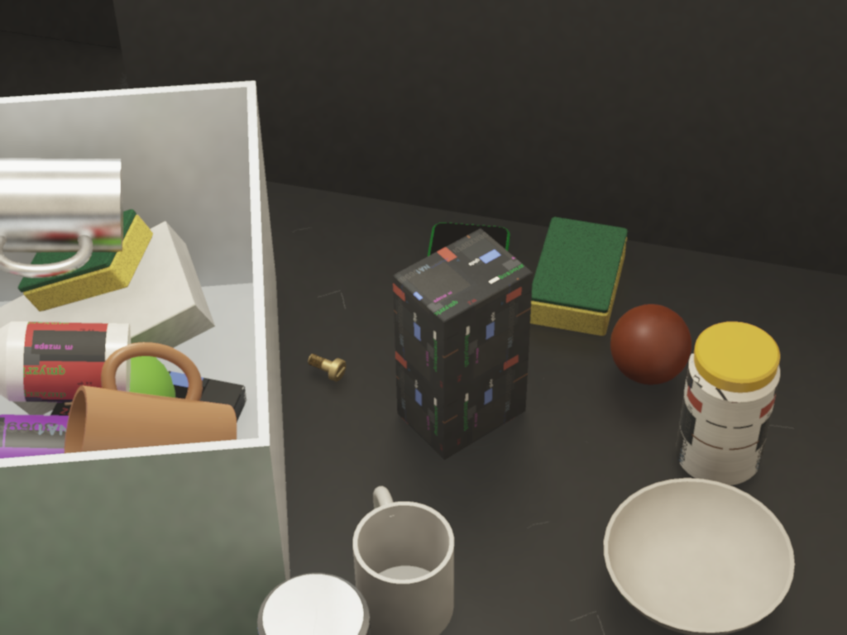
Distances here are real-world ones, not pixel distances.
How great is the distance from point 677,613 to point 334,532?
0.27 metres

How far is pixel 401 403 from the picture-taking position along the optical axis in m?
1.32

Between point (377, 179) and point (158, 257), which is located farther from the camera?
point (377, 179)

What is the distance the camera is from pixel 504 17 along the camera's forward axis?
164.1 centimetres

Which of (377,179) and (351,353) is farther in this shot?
(377,179)

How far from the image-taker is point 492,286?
1.21 m

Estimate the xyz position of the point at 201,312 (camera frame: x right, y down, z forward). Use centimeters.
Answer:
(-17.8, -0.4, 129.7)

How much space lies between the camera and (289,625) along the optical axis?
1063 millimetres

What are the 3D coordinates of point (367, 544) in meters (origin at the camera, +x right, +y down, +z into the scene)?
(-0.041, 0.166, 1.182)

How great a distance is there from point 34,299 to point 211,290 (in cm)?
17.6

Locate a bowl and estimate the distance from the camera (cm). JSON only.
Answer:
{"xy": [698, 556], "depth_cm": 122.7}

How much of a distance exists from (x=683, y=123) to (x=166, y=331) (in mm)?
643

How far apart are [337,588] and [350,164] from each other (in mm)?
831

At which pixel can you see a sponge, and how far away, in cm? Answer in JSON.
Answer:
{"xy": [577, 275], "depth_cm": 139.9}

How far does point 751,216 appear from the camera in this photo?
1.74m

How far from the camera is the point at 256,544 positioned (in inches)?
43.30

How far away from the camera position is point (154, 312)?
129.3 cm

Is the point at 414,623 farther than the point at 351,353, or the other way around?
the point at 351,353

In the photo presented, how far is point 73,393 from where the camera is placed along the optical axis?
118.0 centimetres
